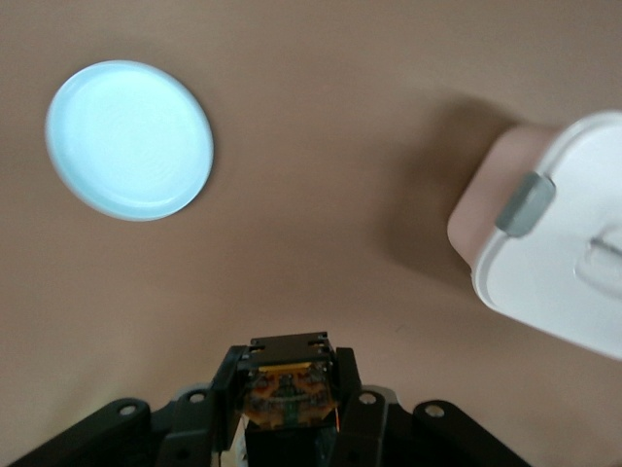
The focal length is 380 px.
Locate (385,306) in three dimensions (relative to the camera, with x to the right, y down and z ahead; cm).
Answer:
(11.4, 11.0, 60.0)

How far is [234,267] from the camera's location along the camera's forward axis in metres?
0.544

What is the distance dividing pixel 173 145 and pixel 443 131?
349 mm

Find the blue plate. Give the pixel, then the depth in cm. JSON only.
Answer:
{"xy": [130, 138], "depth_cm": 45.9}

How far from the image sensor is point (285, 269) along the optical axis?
1.819 feet

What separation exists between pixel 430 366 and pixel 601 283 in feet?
1.023

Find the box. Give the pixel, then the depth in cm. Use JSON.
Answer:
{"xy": [543, 234], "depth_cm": 39.8}

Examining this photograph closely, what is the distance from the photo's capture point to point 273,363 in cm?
13.1

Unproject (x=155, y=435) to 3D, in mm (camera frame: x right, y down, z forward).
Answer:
(-45, 56, 107)

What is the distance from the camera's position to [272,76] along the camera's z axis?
1.479 ft

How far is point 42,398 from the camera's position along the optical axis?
1.965ft

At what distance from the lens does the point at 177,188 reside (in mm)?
484

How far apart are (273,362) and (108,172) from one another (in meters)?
0.439

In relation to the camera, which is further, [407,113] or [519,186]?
[407,113]

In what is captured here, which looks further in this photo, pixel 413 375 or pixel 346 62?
pixel 413 375

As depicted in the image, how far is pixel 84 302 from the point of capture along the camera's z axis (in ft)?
1.775

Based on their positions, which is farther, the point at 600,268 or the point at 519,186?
the point at 600,268

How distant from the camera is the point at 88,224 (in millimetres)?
498

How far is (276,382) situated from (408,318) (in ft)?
1.699
